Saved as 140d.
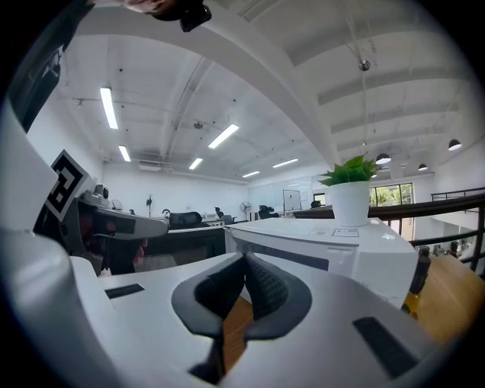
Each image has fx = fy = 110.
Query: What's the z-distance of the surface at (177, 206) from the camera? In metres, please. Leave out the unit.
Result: 5.36
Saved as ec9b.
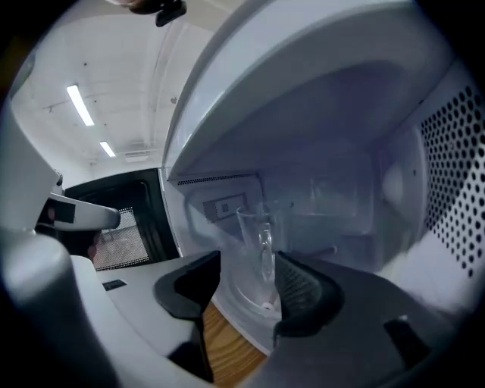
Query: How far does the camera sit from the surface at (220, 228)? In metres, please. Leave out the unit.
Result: 0.27
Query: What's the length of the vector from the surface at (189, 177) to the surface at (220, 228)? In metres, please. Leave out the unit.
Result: 0.14
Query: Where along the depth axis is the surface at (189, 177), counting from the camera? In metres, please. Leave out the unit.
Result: 0.21
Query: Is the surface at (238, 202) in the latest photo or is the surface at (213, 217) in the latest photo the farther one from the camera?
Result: surface at (238, 202) in the latest photo
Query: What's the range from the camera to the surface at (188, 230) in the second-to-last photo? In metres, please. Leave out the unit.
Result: 0.31
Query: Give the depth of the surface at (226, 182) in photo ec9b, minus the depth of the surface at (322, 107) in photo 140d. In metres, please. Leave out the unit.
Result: -2.15
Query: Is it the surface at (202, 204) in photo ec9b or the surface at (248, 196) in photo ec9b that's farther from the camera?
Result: surface at (248, 196) in photo ec9b
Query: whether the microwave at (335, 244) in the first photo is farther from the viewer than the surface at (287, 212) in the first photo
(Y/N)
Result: N.
